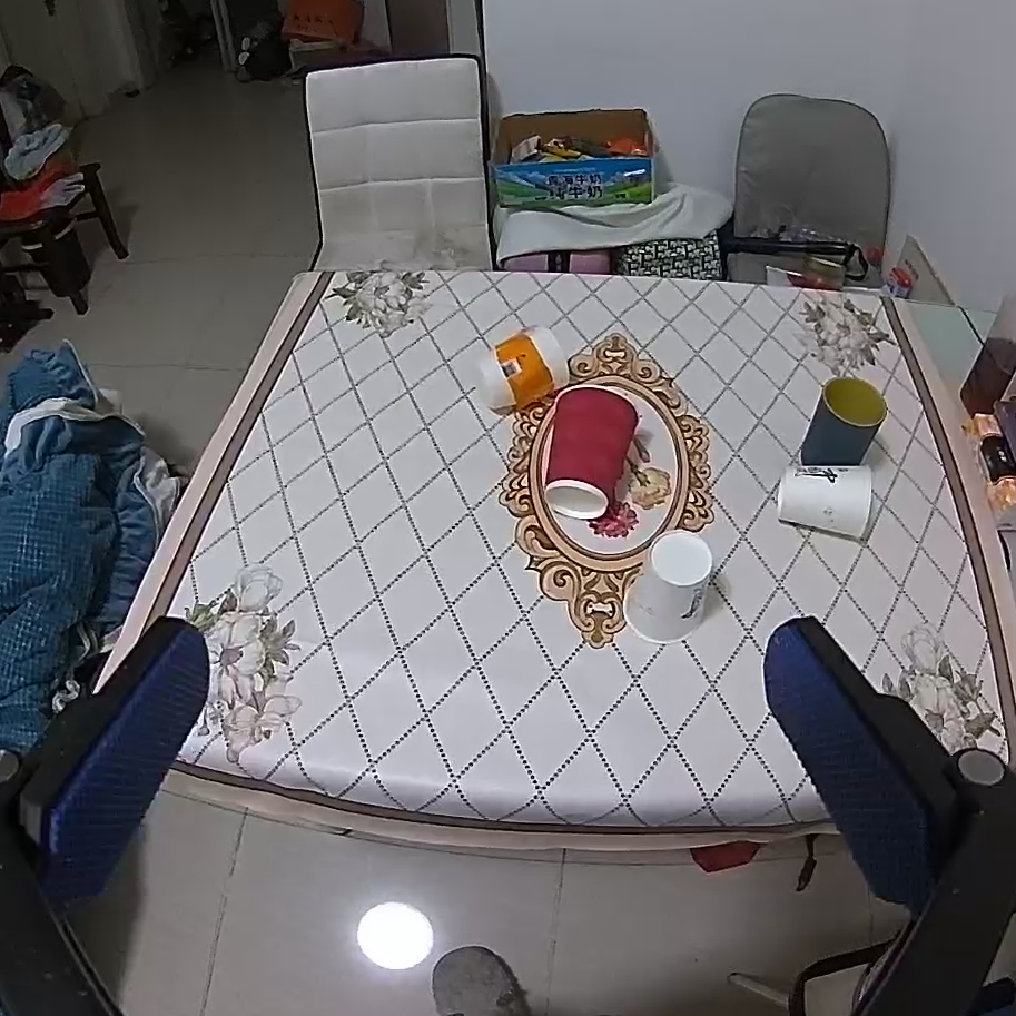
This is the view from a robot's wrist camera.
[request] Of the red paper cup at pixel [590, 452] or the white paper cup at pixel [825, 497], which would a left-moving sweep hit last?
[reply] The red paper cup
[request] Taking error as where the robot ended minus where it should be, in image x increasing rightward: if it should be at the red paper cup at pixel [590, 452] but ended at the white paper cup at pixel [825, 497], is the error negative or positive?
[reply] Positive
